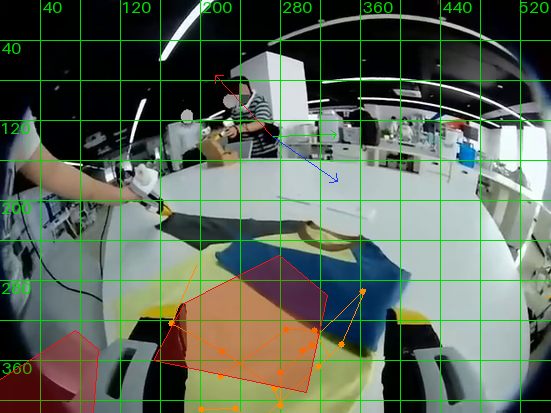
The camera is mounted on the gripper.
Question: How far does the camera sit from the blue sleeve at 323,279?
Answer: The blue sleeve at 323,279 sits about 24.7 cm away.

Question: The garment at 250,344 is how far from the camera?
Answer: Approximately 17.4 cm.

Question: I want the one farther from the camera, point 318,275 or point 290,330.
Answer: My answer is point 318,275.

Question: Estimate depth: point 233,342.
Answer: About 17.5 cm.

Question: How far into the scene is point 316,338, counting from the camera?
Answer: Maybe 17.4 cm.

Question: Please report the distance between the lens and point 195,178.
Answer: Its depth is about 104.5 cm.

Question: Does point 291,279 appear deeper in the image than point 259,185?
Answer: No

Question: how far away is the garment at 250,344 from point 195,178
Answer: Looks like 110.0 cm.

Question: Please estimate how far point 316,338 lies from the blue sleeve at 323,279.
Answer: It's about 9.1 cm.

